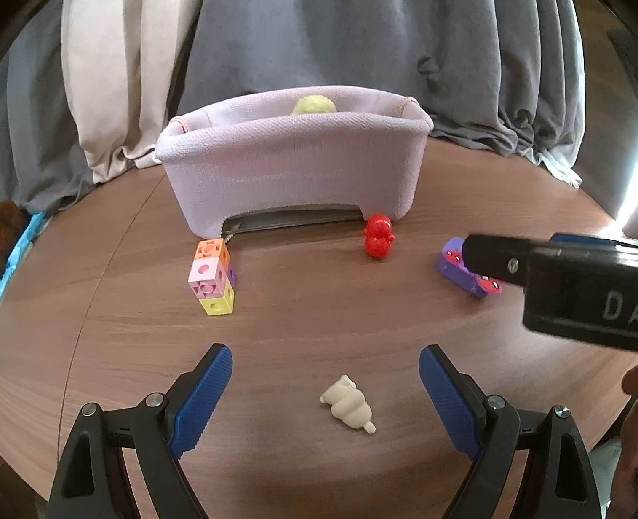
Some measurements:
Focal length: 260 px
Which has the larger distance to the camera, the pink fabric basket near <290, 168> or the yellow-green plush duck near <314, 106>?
yellow-green plush duck
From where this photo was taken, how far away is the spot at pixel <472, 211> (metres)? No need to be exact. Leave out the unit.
0.27
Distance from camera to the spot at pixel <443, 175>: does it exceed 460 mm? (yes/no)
no
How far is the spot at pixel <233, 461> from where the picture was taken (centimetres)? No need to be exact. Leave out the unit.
11
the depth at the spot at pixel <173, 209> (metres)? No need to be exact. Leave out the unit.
0.29
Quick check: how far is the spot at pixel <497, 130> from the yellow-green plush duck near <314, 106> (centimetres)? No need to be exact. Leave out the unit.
43
